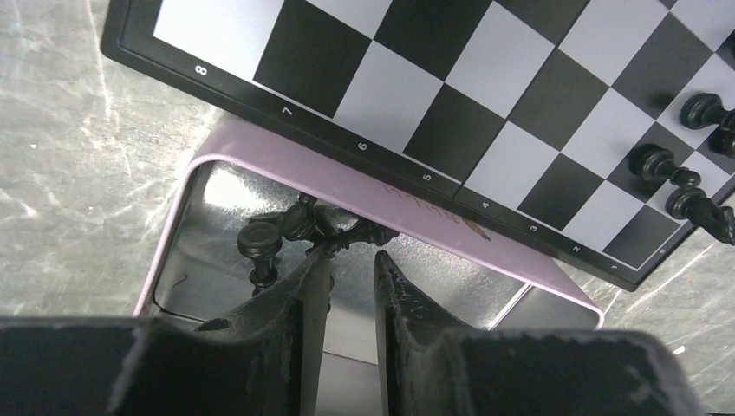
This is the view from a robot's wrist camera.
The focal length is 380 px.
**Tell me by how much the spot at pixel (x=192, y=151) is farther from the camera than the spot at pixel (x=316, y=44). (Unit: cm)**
2.7 cm

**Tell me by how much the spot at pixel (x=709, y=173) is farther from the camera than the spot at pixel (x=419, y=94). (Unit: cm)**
4.1 cm

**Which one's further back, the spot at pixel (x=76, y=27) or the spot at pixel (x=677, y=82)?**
the spot at pixel (x=677, y=82)

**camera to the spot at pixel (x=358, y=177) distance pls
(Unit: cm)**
15.0 cm

